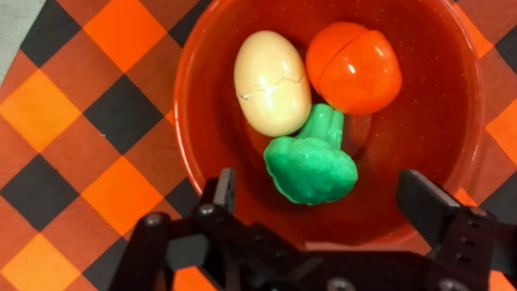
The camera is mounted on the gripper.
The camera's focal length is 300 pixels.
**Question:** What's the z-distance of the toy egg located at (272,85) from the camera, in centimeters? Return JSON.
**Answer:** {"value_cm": 16.7}

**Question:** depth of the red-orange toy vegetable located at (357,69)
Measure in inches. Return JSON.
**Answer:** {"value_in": 6.2}

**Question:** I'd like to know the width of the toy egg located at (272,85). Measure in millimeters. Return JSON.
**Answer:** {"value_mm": 42}

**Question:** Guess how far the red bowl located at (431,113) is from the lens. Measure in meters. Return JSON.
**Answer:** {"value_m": 0.174}

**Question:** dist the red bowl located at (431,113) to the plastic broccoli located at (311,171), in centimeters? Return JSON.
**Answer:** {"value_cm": 8.0}

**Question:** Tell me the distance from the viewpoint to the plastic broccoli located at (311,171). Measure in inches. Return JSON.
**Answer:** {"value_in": 6.5}

